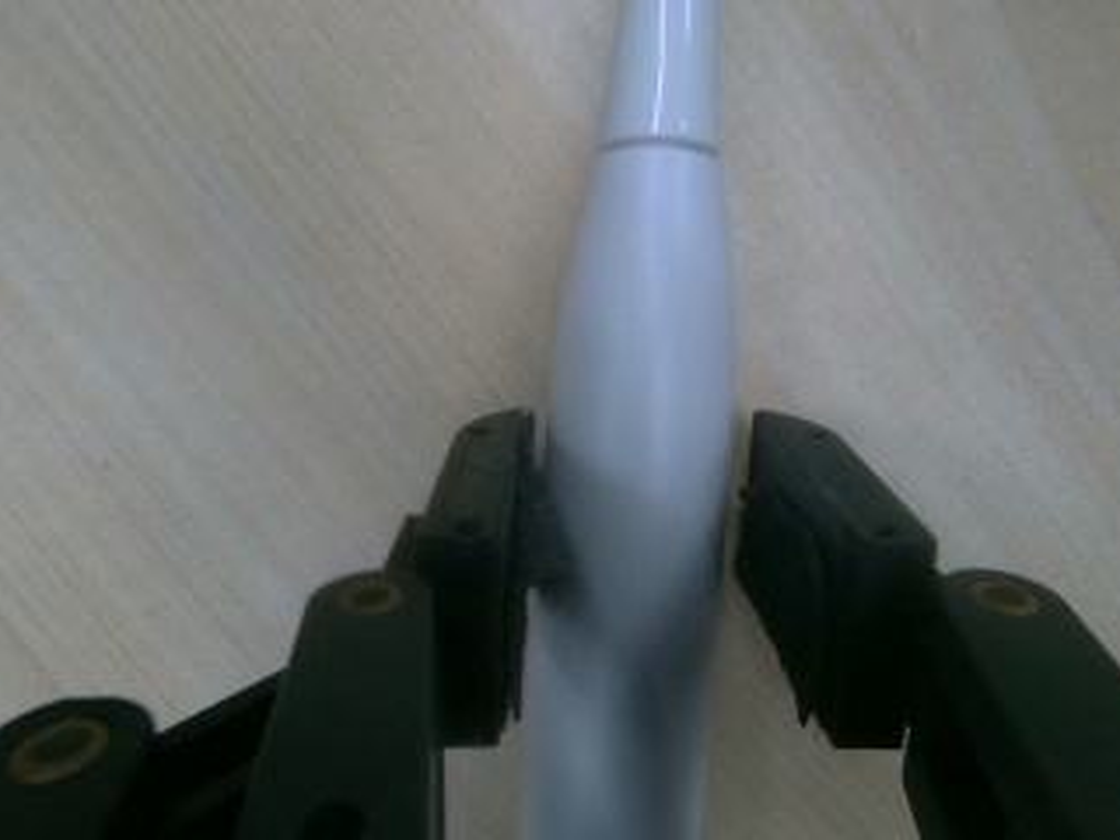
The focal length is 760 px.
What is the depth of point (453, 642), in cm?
7.1
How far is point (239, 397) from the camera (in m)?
0.119
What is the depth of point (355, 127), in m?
0.115
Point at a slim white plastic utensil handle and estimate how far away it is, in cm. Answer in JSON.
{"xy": [645, 348], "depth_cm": 8.4}
